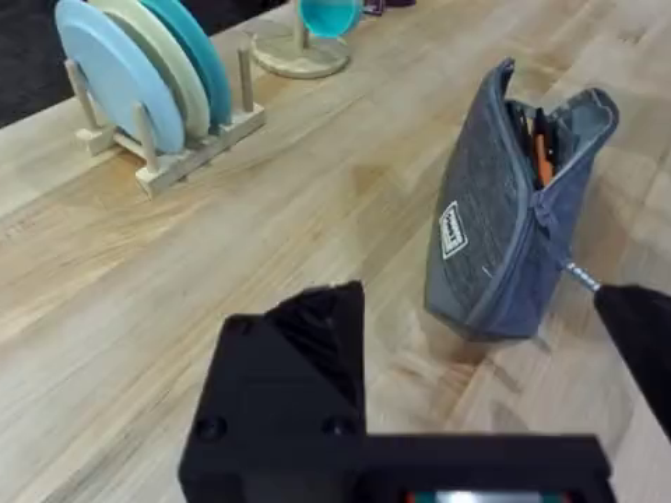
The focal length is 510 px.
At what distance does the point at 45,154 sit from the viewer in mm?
409

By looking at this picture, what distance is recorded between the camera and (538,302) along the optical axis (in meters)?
0.312

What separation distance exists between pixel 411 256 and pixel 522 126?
0.149 metres

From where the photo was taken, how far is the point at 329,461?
7.8 centimetres

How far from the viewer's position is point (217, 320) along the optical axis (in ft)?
1.061

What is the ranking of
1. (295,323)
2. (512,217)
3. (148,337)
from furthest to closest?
(148,337) → (512,217) → (295,323)

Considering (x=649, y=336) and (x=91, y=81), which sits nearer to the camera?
(x=649, y=336)

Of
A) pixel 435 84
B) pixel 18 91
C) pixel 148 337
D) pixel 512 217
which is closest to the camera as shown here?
pixel 512 217

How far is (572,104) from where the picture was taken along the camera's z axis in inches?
16.18

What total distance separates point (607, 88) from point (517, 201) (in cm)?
37.1

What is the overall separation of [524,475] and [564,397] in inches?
10.46

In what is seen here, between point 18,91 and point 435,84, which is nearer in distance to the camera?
point 435,84

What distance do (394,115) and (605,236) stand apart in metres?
0.217

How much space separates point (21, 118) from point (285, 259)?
182.2 cm

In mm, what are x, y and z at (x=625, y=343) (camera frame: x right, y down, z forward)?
(103, 33, 175)

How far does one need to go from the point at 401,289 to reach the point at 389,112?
210mm

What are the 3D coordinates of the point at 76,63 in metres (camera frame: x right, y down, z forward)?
(-0.178, -0.129, 0.364)

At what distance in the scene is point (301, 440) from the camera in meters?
0.083

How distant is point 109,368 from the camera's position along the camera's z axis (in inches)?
11.72

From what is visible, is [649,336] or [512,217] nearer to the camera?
[649,336]

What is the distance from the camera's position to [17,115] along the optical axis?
5.907ft

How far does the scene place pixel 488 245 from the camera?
29.6cm

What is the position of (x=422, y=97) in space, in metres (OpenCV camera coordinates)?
(0.088, -0.155, 0.509)
